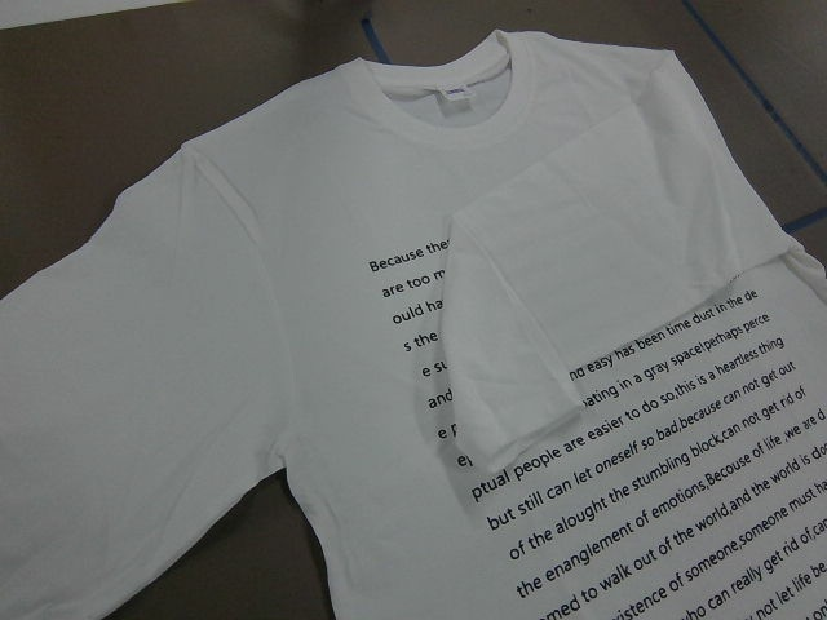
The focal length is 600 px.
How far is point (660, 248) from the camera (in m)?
0.531
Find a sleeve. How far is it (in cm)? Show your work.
Position in the image: (147, 388)
Opposite edges: (146, 178), (146, 583)
Size in pixels = 583 - 178 = 405 px
Physical size: about 27.6 cm
Distance = focal length * physical size / size in pixels = 600 * 27.6 / 405 = 40.9 cm
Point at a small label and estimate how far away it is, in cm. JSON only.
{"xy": [455, 93], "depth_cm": 55.0}
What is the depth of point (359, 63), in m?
0.534
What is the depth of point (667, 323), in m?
0.499
